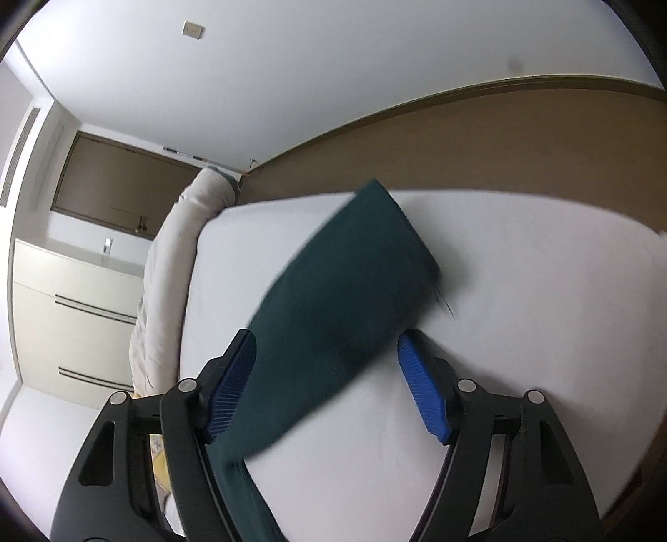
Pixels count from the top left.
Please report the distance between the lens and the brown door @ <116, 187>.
about 192 cm

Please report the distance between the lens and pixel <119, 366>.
about 186 cm

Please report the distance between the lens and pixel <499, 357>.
about 12 cm

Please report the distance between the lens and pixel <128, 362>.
about 192 cm

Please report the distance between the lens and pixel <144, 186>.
about 210 cm

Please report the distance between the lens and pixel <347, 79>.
about 82 cm

